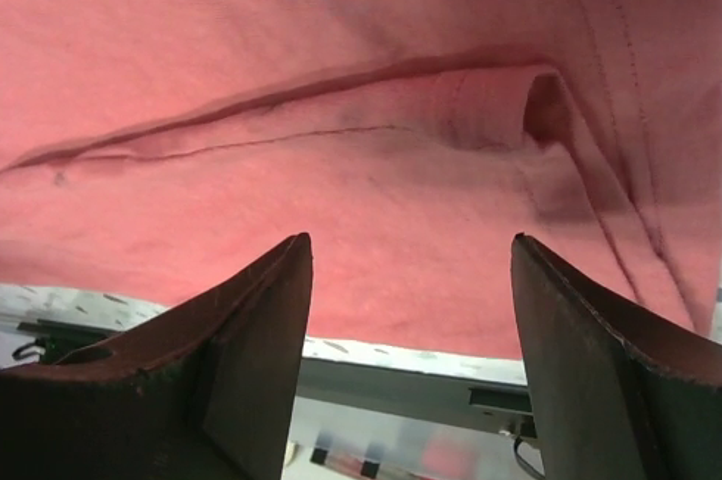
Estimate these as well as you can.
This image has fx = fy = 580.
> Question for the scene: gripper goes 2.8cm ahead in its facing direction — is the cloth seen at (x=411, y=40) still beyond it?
no
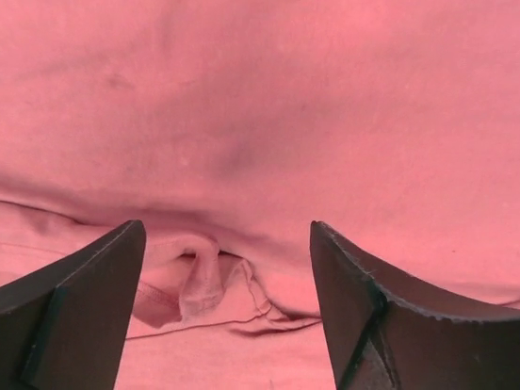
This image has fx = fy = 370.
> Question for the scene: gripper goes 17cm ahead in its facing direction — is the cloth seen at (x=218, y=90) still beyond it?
no
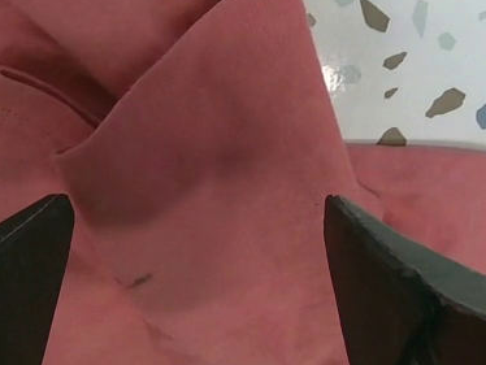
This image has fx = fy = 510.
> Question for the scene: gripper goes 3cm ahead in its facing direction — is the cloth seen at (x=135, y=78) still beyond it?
yes
